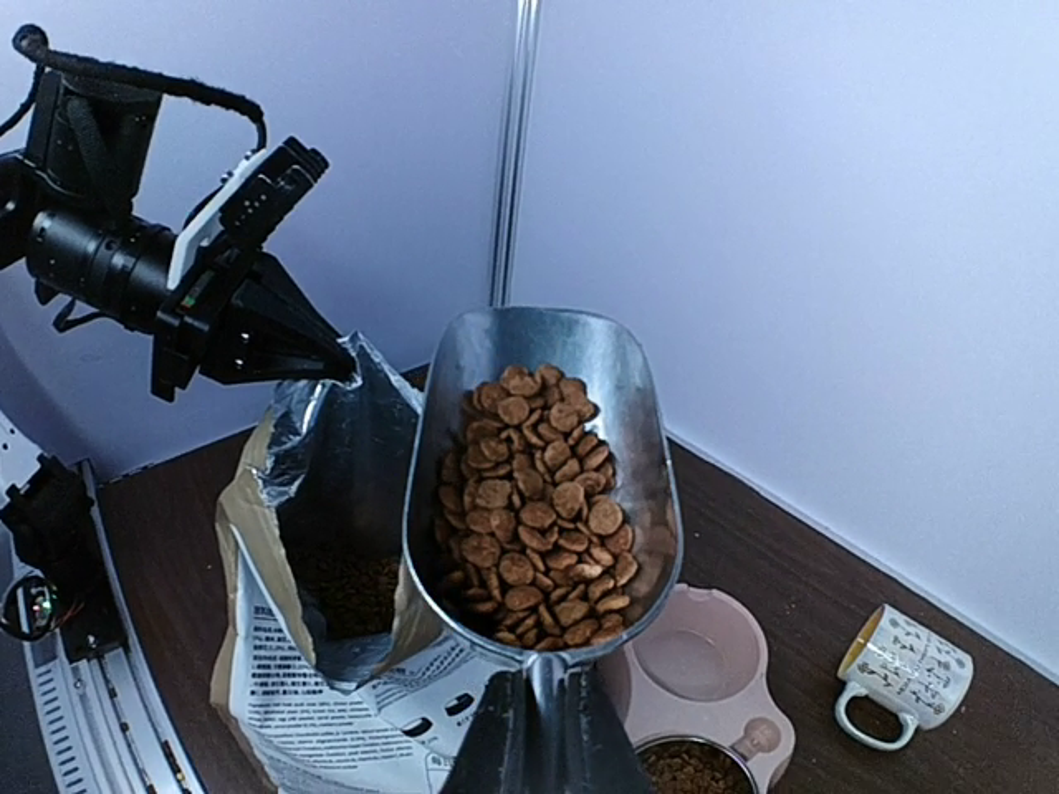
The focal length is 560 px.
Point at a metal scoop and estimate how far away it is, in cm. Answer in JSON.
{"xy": [546, 735], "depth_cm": 7.4}
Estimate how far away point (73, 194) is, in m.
0.20
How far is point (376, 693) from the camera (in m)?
0.25
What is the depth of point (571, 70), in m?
0.75
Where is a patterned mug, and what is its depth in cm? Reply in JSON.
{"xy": [899, 662], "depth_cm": 40.0}
